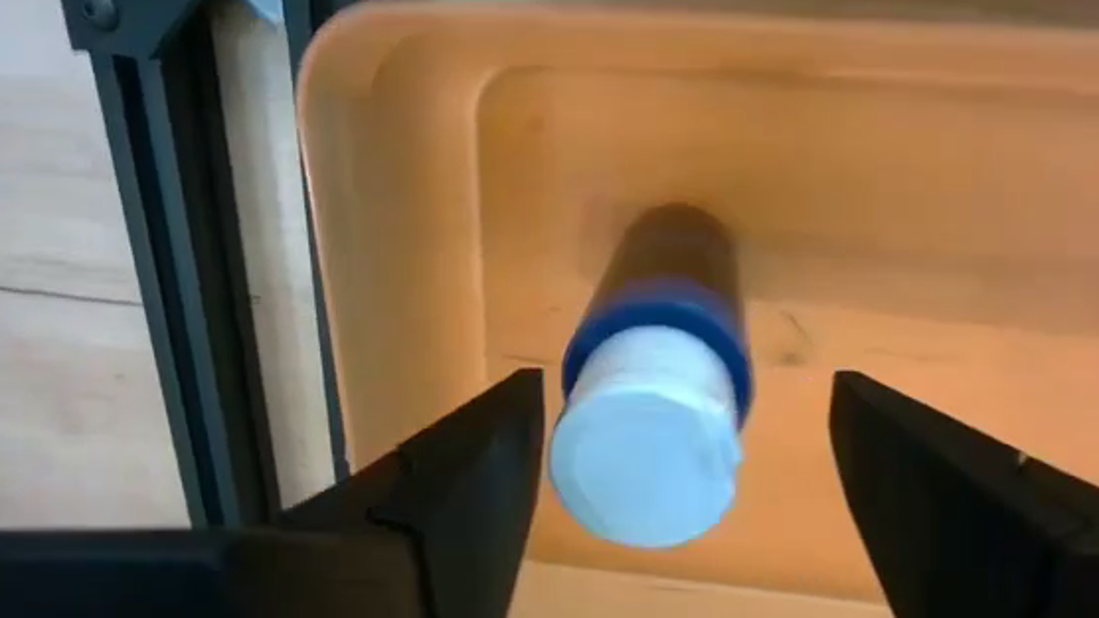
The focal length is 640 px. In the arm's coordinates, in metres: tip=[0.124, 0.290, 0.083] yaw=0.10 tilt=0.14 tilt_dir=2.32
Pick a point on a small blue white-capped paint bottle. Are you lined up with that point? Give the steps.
Small blue white-capped paint bottle: pixel (657, 366)
Going straight down, the gripper lands at: (688, 410)
Gap right in the image ≈ -0.005 m
Gap up in the image ≈ 0.014 m
Image right, in the arm's axes = (cos(yaw), sin(yaw)) = (cos(0.10), sin(0.10)) = (0.995, 0.100)
Image up, in the arm's axes = (-sin(yaw), cos(yaw)) = (-0.100, 0.995)
Move = gap right · image right + gap up · image up = -0.005 · (0.995, 0.100) + 0.014 · (-0.100, 0.995) = (-0.006, 0.013) m
Goal = tip + move = (0.124, 0.290) + (-0.006, 0.013) = (0.118, 0.303) m
Length of the move = √((-0.006)² + 0.013²) = 0.014 m
Lined up (within 0.02 m)? 0.014 < 0.02, so yes
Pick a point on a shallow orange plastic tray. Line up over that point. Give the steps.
Shallow orange plastic tray: pixel (977, 182)
Going straight down, the gripper lands at: (688, 410)
Gap right in the image ≈ 0.073 m
Gap up in the image ≈ 0.035 m
Image right, in the arm's axes = (cos(yaw), sin(yaw)) = (cos(0.10), sin(0.10)) = (0.995, 0.100)
Image up, in the arm's axes = (-sin(yaw), cos(yaw)) = (-0.100, 0.995)
Move = gap right · image right + gap up · image up = 0.073 · (0.995, 0.100) + 0.035 · (-0.100, 0.995) = (0.069, 0.042) m
Goal = tip + move = (0.124, 0.290) + (0.069, 0.042) = (0.193, 0.332) m
Length of the move = √(0.069² + 0.042²) = 0.081 m
Already lined up (within 0.02 m)? 0.081 ≥ 0.02, so no
